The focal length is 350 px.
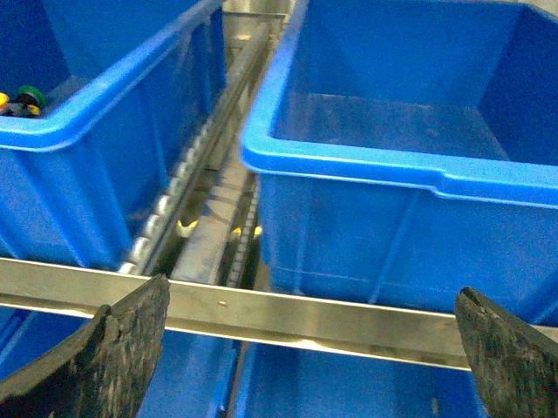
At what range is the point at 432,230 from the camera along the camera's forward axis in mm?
230

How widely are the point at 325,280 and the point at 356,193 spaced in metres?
0.110

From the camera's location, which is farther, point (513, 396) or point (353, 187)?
point (353, 187)

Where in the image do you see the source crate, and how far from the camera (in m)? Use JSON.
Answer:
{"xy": [96, 97], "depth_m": 0.255}

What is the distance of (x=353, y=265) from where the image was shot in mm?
277

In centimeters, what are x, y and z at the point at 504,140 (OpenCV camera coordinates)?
(34.1, -11.0, 52.3)

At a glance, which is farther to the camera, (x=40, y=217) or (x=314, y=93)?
(x=314, y=93)

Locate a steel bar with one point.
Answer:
(261, 306)

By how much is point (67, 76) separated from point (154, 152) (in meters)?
0.433

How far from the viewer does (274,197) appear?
0.232 m

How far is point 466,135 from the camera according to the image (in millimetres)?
559

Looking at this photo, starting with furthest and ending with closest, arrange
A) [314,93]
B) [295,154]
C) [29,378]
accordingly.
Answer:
1. [314,93]
2. [295,154]
3. [29,378]

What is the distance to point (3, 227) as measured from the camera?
30.7 centimetres

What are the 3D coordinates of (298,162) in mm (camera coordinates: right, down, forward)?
(11, -29, 200)

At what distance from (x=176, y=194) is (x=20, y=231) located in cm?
15.2

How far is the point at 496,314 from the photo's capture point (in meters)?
0.087

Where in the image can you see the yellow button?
(4,100)

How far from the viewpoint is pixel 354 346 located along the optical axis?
307 mm

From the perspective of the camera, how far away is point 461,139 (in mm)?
551

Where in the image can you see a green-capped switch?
[31, 94]

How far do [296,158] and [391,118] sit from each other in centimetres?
45.4
